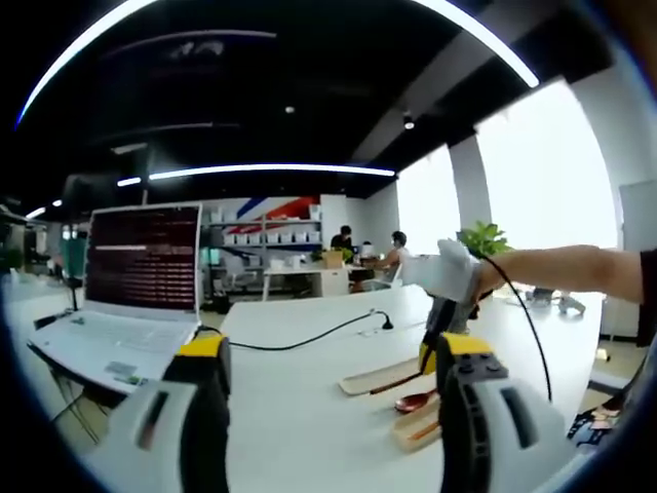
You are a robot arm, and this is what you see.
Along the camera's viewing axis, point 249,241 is 4.78 meters out.
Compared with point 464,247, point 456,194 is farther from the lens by 2.56 meters.
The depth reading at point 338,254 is 3.12 meters.
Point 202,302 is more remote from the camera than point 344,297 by 2.26 meters.
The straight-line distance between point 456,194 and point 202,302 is 4.74 meters.
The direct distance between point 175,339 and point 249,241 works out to 4.86 meters.
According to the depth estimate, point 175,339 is 0.24 meters from the camera.
